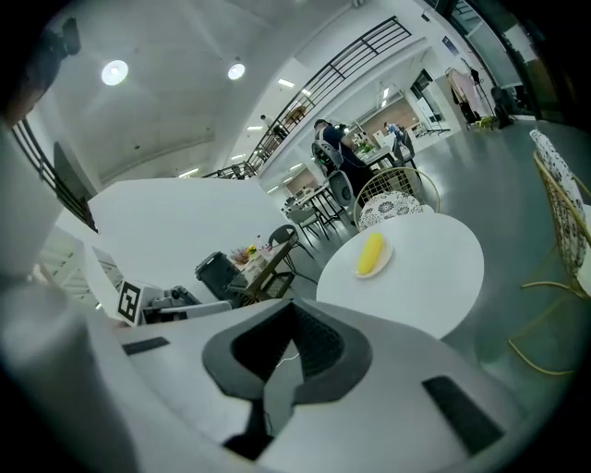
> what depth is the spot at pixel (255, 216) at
349.8 centimetres
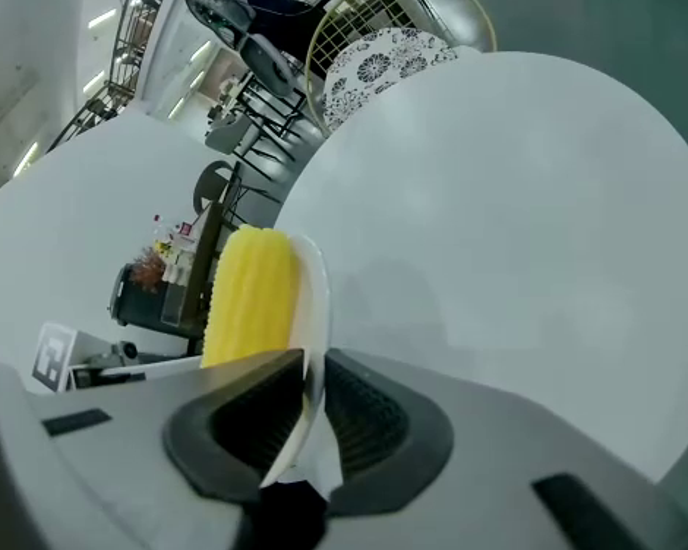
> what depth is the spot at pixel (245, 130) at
151.0 centimetres
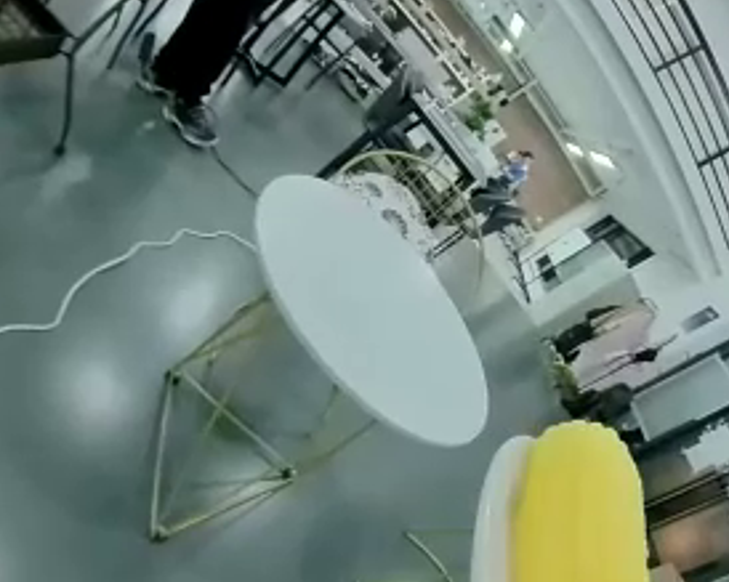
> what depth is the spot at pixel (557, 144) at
562.2 centimetres
